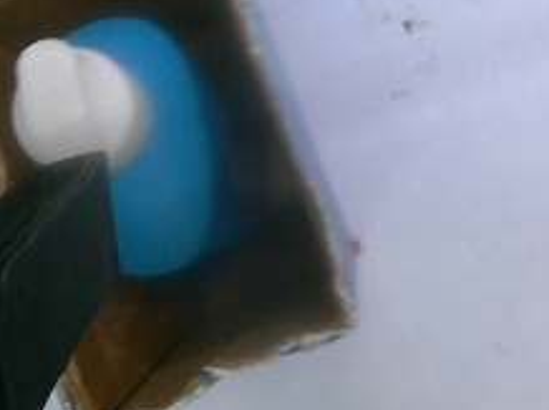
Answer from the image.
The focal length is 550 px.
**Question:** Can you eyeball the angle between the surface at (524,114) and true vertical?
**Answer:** ~90°

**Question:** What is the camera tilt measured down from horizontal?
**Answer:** ~83°

